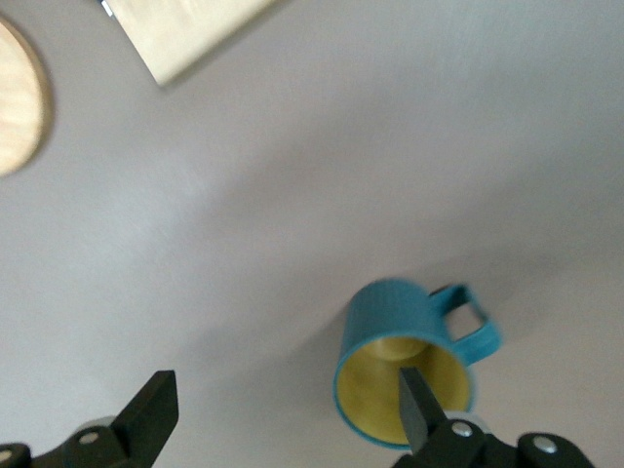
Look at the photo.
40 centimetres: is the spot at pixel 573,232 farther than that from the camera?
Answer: no
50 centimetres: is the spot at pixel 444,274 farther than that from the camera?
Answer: no
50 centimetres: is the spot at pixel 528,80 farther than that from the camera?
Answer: no
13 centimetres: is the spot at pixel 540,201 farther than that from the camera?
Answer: yes
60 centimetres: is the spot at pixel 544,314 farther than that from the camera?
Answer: no
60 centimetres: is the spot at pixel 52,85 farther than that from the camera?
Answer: no
